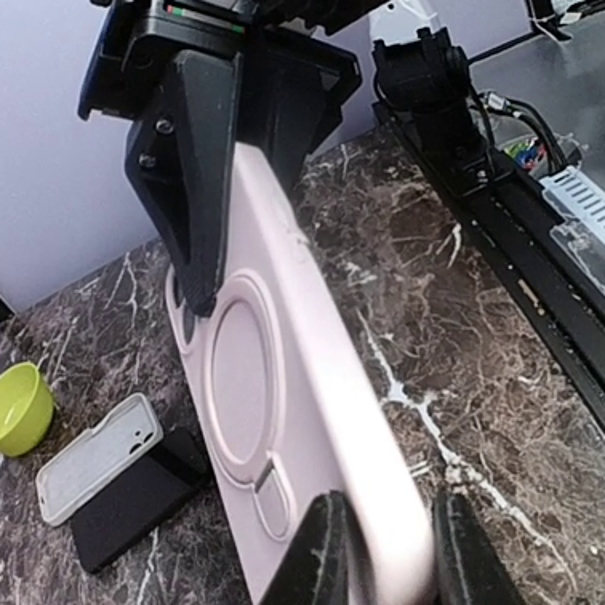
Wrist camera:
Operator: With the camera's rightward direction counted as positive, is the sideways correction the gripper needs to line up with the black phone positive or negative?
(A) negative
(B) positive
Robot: A
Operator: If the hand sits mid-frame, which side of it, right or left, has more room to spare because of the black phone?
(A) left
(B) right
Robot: B
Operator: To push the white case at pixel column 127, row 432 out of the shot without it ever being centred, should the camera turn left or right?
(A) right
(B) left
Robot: A
